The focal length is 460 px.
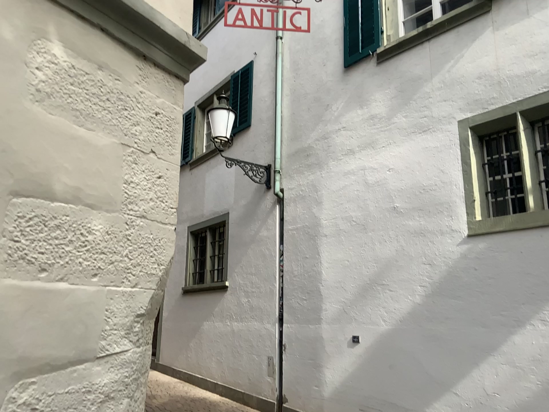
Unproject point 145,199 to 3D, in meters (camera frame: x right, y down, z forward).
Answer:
(-0.53, -0.03, 1.96)

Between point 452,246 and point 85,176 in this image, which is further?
point 452,246

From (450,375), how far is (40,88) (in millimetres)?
4574

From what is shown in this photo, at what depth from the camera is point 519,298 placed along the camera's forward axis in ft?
13.9

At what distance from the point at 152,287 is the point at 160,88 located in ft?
2.99

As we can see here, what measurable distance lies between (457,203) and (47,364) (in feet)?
14.1

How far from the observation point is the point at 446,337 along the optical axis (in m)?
4.74

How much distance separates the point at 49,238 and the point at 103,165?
14.2 inches

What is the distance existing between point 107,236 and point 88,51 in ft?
2.39

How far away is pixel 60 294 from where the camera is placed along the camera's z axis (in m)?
1.58

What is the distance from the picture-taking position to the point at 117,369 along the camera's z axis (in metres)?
1.75

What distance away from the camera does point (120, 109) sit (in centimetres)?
190

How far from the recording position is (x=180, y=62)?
7.28 feet

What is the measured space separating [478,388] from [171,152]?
392 cm

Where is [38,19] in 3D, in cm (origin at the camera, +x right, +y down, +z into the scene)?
(-83, -67, 164)

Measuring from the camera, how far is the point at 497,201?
4.55 meters

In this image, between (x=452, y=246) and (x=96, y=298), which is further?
(x=452, y=246)

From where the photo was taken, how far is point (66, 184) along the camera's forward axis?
5.42 ft

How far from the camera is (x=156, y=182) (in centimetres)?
203

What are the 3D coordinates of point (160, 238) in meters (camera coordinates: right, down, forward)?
(-0.48, 0.14, 2.00)
